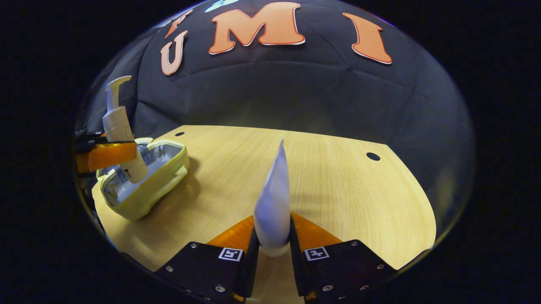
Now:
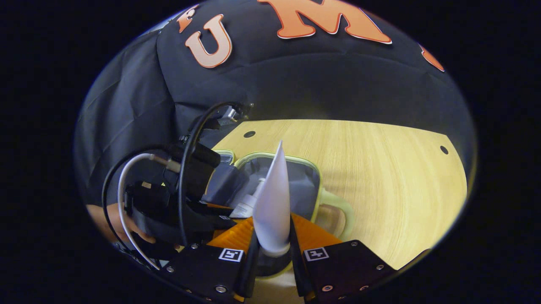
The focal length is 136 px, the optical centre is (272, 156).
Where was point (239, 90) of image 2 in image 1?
[180, 96]
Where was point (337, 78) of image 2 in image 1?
[245, 85]
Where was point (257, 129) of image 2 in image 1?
[186, 131]
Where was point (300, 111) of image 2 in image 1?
[219, 116]
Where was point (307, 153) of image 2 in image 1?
[204, 148]
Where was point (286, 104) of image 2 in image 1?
[209, 109]
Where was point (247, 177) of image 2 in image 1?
[154, 158]
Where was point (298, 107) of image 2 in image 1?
[217, 113]
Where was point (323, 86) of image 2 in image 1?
[235, 93]
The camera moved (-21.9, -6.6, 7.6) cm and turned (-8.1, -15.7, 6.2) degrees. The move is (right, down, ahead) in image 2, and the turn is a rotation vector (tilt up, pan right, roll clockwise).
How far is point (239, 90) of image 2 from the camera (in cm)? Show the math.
In image 1: (180, 96)
Lens distortion: too large to triangulate
Depth ~ 48.8 cm
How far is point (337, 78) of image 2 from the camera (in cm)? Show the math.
In image 1: (245, 85)
Lens distortion: too large to triangulate
Depth ~ 31.7 cm
